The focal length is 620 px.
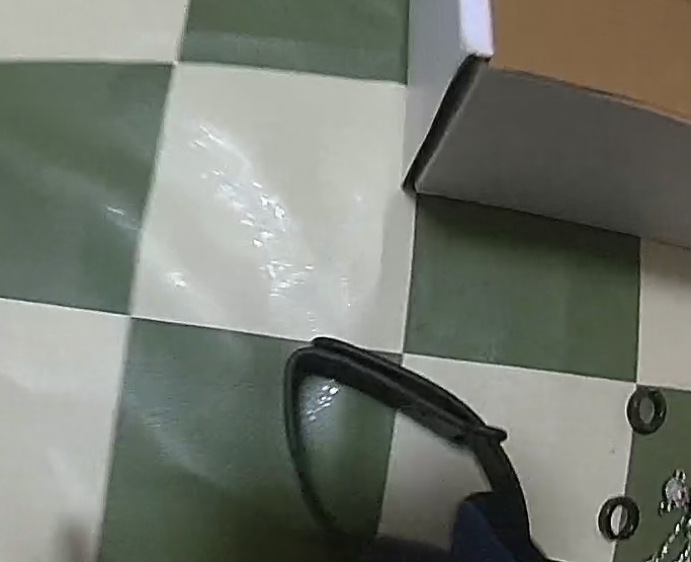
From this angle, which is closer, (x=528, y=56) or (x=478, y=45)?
(x=478, y=45)

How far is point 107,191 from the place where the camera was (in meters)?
0.17

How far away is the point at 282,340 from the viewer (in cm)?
16.5

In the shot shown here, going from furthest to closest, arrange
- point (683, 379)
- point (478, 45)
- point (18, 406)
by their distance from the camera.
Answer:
point (683, 379), point (18, 406), point (478, 45)

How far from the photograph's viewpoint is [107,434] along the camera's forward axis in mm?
155

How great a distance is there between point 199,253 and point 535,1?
0.14 m

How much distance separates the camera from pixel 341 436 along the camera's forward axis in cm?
16.2

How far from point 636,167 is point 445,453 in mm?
89

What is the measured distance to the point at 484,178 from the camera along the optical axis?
0.532ft

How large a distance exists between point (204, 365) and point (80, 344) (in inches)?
1.40

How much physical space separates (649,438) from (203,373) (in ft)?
0.44

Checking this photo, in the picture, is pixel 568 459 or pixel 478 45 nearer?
pixel 478 45

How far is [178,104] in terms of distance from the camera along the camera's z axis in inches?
6.94

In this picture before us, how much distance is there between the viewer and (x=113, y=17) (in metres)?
0.18

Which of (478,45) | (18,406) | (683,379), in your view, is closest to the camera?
(478,45)

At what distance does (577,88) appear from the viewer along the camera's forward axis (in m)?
0.11

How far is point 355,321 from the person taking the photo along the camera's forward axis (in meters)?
0.17

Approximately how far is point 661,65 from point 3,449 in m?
0.25

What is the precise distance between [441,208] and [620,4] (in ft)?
0.38

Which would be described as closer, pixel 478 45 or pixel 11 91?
pixel 478 45

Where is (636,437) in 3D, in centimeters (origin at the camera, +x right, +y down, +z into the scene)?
(9.1, 4.5, 17.1)

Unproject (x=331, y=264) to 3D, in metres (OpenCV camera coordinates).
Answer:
(-0.004, -0.004, 0.171)

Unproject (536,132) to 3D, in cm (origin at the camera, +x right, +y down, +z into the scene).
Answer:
(4.4, -3.3, 13.4)
